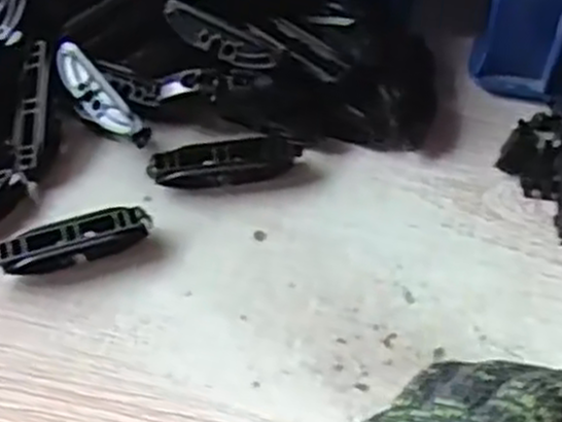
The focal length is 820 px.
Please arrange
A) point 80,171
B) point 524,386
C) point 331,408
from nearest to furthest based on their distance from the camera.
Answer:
point 524,386, point 331,408, point 80,171

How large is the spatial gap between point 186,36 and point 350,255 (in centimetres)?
15.5

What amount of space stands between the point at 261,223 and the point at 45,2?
20.5cm

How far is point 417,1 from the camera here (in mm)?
526

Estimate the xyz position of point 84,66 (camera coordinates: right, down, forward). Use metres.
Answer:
(-0.110, -0.081, 0.459)

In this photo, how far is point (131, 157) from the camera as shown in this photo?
46.0cm

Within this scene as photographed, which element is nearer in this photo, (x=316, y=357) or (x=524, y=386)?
(x=524, y=386)

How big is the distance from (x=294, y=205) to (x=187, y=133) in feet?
0.262

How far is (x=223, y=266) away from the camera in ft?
1.385

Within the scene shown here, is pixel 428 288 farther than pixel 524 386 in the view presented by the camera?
Yes

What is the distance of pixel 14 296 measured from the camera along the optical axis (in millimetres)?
415

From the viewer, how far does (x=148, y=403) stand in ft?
1.247

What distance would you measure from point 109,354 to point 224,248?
3.19 inches

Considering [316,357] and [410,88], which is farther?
[410,88]

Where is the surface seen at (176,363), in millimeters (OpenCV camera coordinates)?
(-50, 74, 394)

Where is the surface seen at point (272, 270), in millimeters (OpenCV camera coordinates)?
(-5, 30, 419)

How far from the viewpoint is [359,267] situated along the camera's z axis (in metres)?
0.419

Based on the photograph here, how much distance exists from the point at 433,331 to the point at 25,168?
23.6 cm

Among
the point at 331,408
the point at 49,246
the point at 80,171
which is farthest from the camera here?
the point at 80,171

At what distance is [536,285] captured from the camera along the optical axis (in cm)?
40.9

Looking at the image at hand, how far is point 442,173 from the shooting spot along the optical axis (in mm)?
452

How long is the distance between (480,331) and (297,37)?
0.634 ft

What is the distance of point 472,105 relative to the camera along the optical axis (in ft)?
1.580
